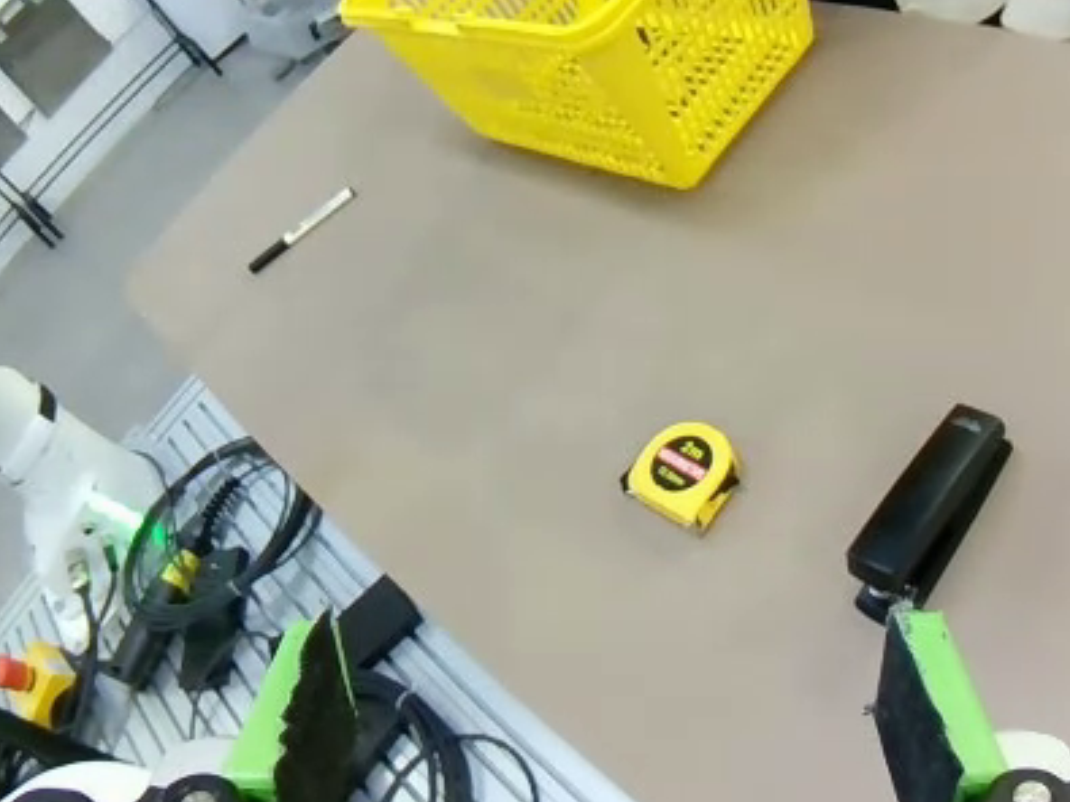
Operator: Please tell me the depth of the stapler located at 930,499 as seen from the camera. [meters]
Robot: Somewhere near 0.463 meters.
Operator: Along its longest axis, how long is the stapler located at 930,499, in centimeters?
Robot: I make the stapler located at 930,499 about 12.2 centimeters.
